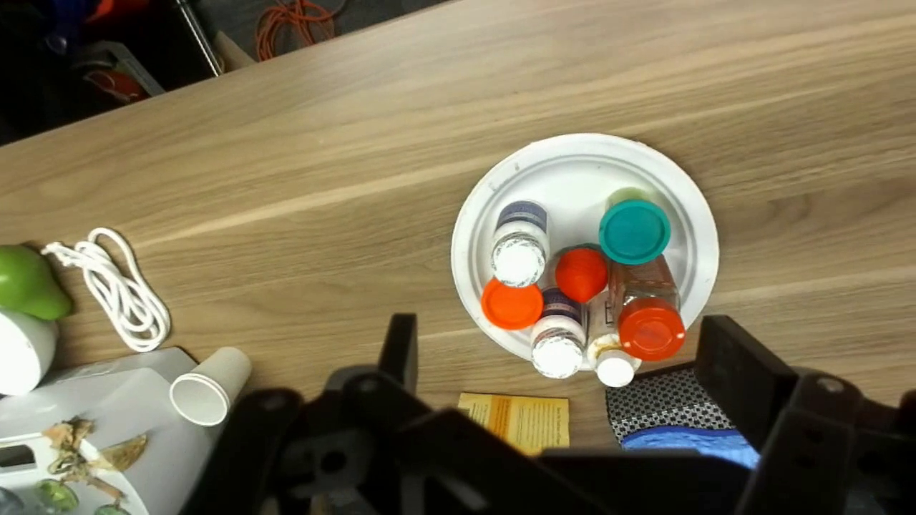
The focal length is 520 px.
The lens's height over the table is forty-three centimetres.
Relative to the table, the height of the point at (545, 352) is nine centimetres.
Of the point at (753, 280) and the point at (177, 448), the point at (753, 280) is lower.
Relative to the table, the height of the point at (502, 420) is four centimetres.
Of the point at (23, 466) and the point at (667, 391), the point at (23, 466) is higher.
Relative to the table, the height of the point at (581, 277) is four centimetres.
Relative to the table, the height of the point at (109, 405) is ten centimetres.
